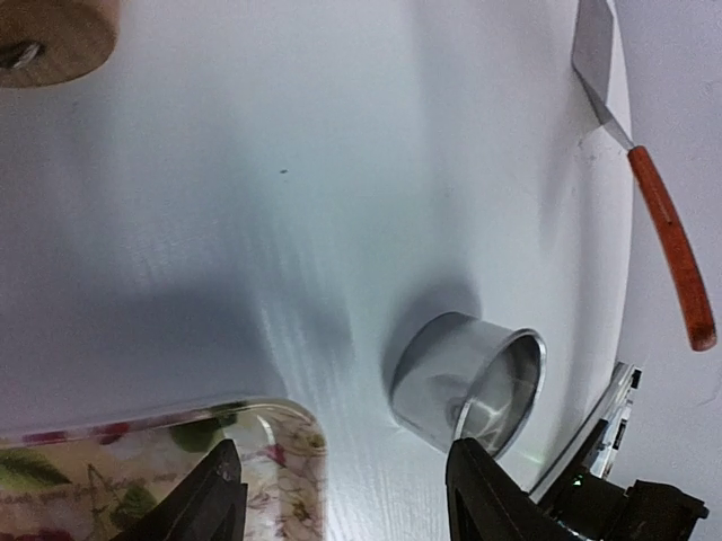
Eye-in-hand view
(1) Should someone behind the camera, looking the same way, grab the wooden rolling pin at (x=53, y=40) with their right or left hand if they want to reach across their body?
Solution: Right.
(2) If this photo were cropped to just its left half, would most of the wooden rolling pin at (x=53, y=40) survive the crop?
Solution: Yes.
